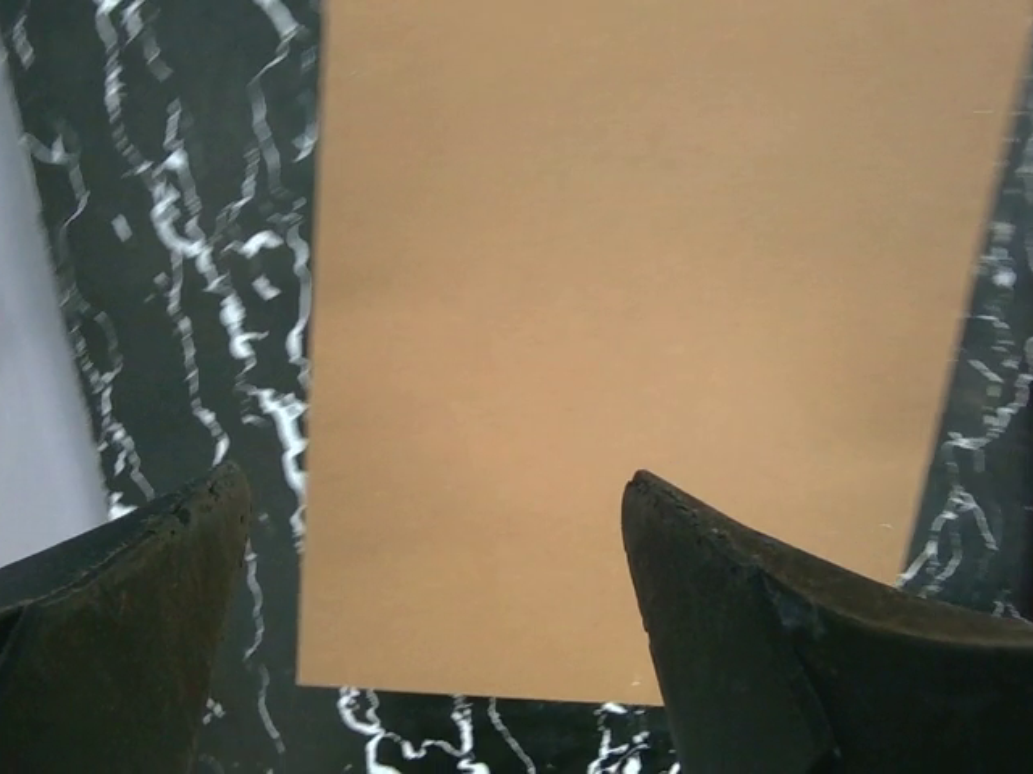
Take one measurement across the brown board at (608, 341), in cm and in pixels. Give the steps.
Real size: about 30.2 cm
Opposite edges: (314, 329), (951, 356)
Size in pixels = sqrt((951 - 314)^2 + (356 - 329)^2) = 638 px
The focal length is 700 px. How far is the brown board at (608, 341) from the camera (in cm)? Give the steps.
Distance from the camera = focal length * real size / size in pixels = 700 * 30.2 / 638 = 33.1 cm
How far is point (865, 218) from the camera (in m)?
0.315
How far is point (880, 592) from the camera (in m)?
0.082
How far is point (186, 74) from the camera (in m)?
0.300
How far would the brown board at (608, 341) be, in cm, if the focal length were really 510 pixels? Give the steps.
Distance from the camera = focal length * real size / size in pixels = 510 * 30.2 / 638 = 24.1 cm
